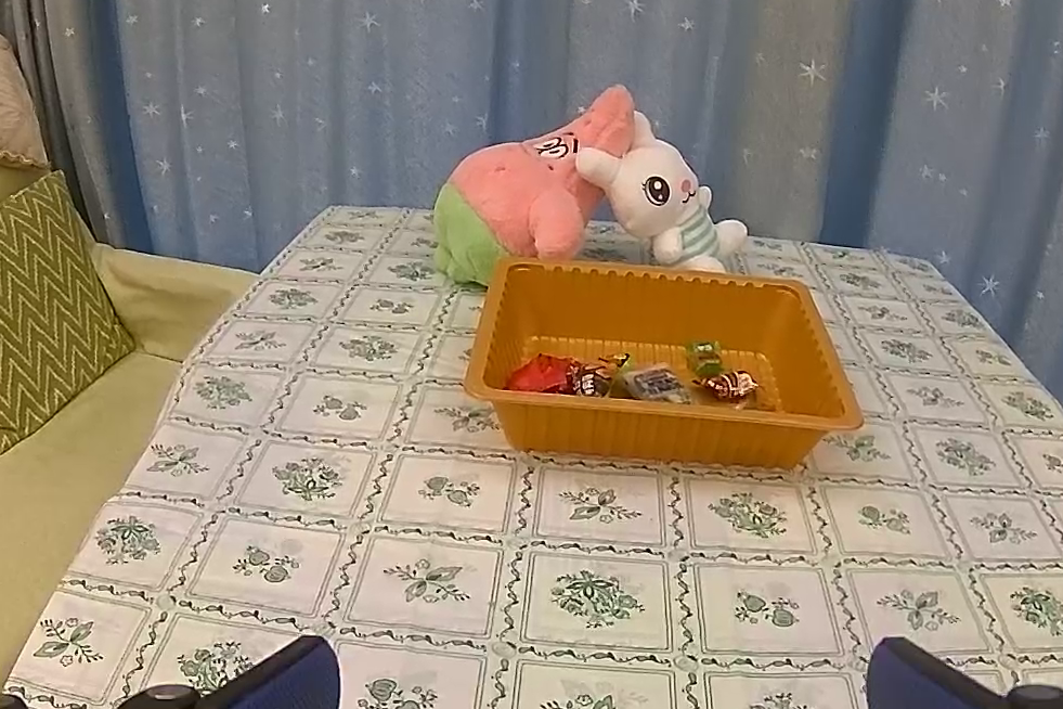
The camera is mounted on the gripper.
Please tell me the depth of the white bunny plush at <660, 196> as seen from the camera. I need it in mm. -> 769 mm.
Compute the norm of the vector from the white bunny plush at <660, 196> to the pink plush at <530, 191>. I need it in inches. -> I'd say 5.1 in.
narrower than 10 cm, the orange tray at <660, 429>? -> No
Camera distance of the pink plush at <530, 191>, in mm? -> Somewhere near 734 mm.
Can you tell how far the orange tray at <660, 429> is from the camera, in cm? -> I'd estimate 55.5 cm.
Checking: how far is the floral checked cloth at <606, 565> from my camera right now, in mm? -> The floral checked cloth at <606, 565> sits about 495 mm away.
